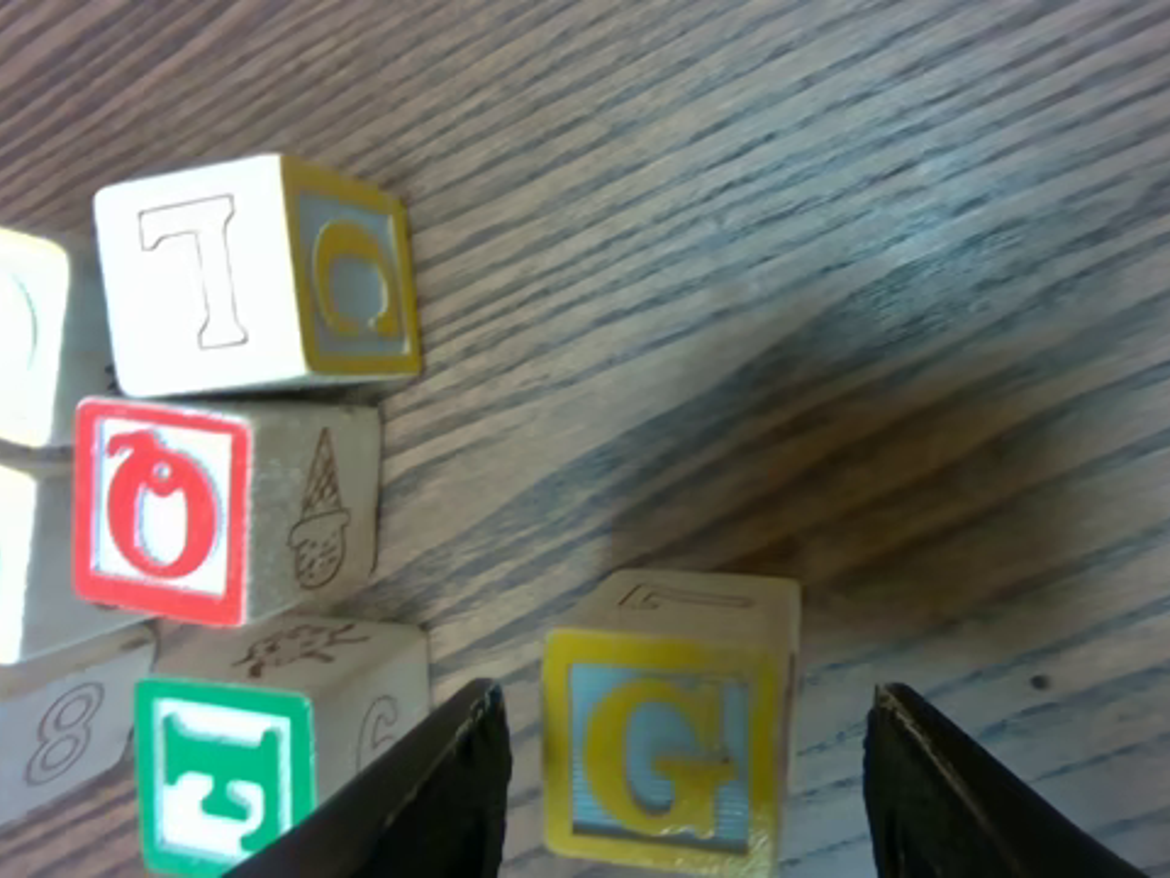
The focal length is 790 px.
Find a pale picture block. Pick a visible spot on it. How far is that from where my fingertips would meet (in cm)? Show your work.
Where the fingertips would meet: pixel (680, 726), depth: about 9.5 cm
Pale picture block: pixel (254, 245), depth: about 10.3 cm
Forward = object depth - fingertip depth = 10.3 - 9.5 = 0.8 cm
Right of the fingertips: about -5.6 cm
Down from the fingertips: about -6.0 cm
Distance = sqrt(forward^2 + right^2 + down^2) = sqrt(0.8^2 + (-5.6)^2 + (-6.0)^2) = 8.2 cm
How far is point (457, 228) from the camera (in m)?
0.13
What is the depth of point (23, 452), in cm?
11.9
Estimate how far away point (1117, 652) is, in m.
0.11
